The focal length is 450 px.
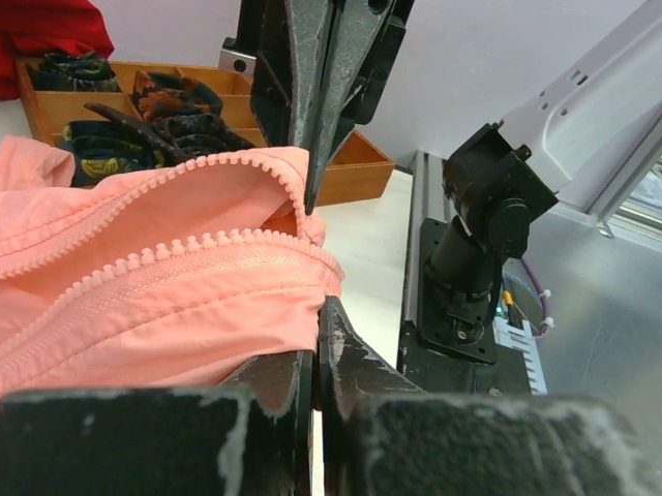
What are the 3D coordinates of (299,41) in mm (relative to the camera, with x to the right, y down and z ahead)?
(-11, -73, 157)

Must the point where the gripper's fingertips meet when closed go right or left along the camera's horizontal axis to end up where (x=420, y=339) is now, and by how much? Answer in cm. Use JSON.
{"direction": "right", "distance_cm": 7.8}

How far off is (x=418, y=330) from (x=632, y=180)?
487mm

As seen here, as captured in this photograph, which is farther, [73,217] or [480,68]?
[480,68]

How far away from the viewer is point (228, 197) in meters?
0.14

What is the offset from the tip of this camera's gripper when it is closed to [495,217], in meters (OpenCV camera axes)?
(0.132, -0.043, 0.200)

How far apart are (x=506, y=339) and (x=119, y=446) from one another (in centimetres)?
42.7

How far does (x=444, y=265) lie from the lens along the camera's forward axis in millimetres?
422

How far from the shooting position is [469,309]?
1.344 ft

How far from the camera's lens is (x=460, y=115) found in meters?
0.67

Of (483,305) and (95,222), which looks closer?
(95,222)

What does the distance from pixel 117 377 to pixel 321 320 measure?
1.99 inches

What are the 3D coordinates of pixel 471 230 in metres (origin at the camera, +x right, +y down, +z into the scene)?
(0.116, -0.014, 0.371)

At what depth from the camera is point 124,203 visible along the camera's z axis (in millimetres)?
142

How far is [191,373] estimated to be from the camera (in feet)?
0.33

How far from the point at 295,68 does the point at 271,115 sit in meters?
0.04

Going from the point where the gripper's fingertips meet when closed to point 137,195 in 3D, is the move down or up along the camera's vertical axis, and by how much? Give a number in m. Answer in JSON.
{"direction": "up", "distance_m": 0.036}

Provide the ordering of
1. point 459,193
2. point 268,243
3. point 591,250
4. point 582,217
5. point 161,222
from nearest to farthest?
point 268,243
point 161,222
point 459,193
point 591,250
point 582,217

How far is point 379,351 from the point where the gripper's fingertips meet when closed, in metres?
0.23

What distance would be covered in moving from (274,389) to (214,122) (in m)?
0.41

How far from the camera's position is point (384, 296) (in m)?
0.42

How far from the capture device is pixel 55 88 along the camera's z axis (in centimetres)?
44.2

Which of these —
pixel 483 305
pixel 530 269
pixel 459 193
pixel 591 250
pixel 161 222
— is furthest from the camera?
pixel 591 250

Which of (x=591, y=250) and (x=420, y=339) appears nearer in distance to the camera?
(x=420, y=339)

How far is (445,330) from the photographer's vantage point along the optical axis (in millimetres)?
387

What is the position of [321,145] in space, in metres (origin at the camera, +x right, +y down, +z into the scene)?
(-0.004, -0.036, 0.159)

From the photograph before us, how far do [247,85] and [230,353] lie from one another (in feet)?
1.88
